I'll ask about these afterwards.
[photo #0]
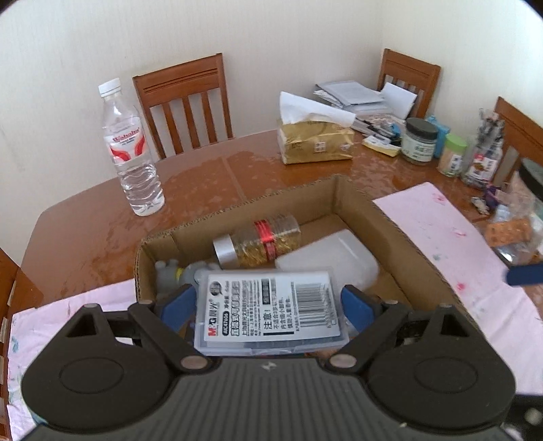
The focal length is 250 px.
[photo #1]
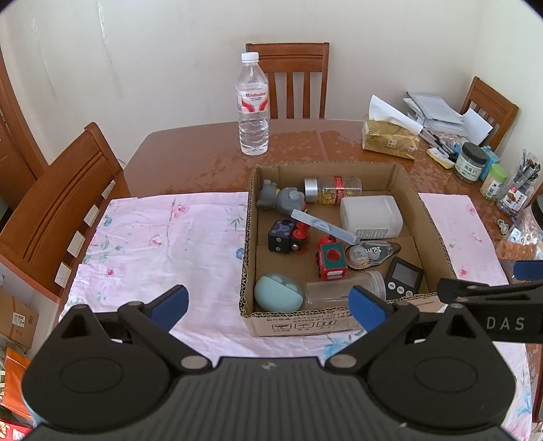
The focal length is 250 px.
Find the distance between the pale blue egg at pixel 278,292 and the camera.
It's about 29.0 cm away.
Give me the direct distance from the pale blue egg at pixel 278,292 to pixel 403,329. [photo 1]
~22.4 cm
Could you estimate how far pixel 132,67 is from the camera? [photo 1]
It's 99.2 cm away.
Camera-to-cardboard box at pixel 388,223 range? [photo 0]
The depth is 23.8 cm.
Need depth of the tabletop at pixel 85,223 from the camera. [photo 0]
It's 38.4 cm away.
